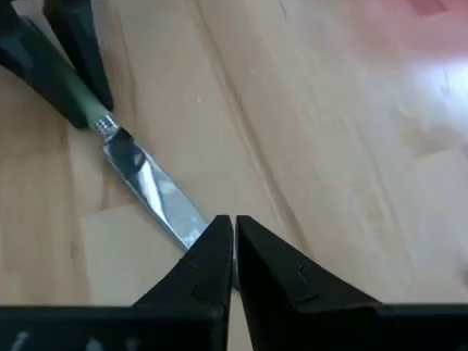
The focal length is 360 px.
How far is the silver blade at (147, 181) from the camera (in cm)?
18.5
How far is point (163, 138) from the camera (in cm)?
19.7
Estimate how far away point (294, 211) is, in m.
0.179
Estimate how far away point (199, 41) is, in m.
0.228
